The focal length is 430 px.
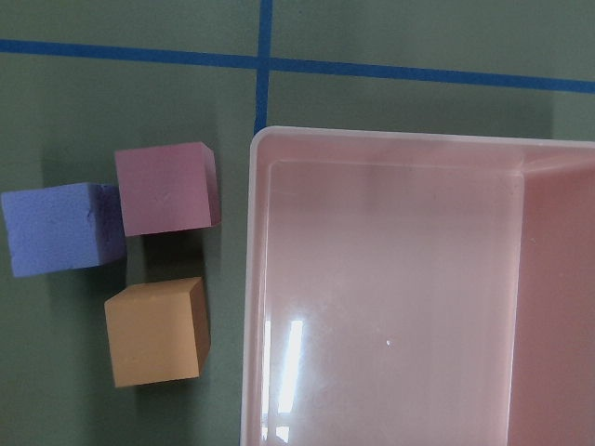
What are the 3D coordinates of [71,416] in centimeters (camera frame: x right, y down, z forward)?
(-19.1, 16.5, 36.1)

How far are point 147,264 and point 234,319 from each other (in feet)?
0.284

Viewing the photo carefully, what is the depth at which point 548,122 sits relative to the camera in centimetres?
37.6

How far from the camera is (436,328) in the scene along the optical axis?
0.378m

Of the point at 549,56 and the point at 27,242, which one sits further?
the point at 549,56

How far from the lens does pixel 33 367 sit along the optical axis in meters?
0.357

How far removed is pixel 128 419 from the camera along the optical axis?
1.197 ft

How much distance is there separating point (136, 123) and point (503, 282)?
0.343 metres

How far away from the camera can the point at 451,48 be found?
0.366m

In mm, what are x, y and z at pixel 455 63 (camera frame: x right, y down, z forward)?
(135, -135, 367)

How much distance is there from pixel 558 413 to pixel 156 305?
0.317m

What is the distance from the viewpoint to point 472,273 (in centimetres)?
37.7

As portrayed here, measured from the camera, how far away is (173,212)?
11.71 inches

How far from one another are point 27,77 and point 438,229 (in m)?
0.362

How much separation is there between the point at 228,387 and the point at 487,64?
1.172 feet

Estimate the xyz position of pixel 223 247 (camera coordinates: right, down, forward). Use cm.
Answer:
(-6.3, 2.2, 36.2)

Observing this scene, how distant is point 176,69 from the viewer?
351 mm

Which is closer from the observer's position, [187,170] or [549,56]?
[187,170]

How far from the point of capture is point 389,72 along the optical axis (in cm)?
36.3

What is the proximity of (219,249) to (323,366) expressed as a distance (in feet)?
0.444

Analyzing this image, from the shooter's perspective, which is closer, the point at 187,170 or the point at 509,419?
the point at 187,170
